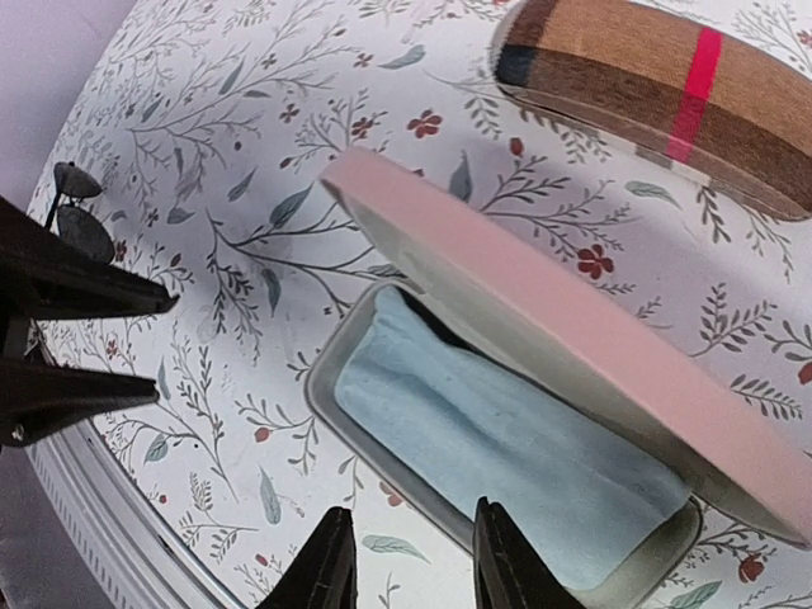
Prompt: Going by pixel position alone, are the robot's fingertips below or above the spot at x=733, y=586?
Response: Above.

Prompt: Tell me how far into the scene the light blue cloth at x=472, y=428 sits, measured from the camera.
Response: 0.159 m.

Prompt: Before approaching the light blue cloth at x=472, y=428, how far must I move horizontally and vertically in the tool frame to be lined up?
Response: 0.023 m to the right; 0.024 m down.

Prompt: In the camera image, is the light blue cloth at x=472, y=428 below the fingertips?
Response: No.

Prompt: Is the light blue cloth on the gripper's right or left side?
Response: Right.

